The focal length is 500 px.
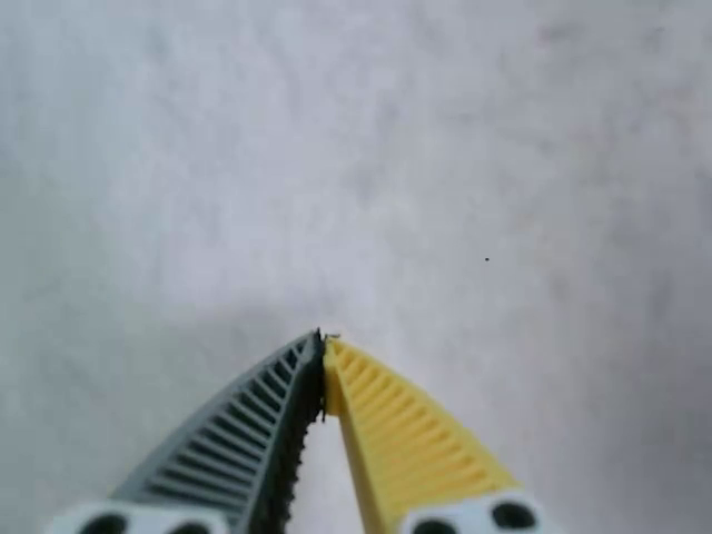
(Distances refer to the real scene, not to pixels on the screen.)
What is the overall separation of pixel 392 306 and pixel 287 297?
30mm

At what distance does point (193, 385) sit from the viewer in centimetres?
14.1

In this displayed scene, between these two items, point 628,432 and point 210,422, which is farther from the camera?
point 628,432

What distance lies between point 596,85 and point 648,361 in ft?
0.27

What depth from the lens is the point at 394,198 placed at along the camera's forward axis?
0.487 feet

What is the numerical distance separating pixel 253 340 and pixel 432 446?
6.7 cm

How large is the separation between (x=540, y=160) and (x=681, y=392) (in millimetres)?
76

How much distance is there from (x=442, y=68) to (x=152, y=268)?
10.5 cm

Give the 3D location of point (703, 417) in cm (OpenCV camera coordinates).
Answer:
(9.6, 4.2, 13.9)

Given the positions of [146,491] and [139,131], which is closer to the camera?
[146,491]

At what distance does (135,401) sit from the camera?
0.14 metres

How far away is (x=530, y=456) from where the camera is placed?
0.14m

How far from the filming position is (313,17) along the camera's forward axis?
0.515ft

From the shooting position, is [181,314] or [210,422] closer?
[210,422]

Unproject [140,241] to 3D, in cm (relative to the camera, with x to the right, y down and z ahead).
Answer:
(-6.3, -0.7, 14.7)

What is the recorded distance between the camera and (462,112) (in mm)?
152

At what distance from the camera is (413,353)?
14.2 centimetres

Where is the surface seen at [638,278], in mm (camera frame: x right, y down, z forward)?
(80, 3, 144)

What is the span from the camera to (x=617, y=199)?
0.15 m

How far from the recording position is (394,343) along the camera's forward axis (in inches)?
5.60

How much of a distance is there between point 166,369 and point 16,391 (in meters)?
0.04
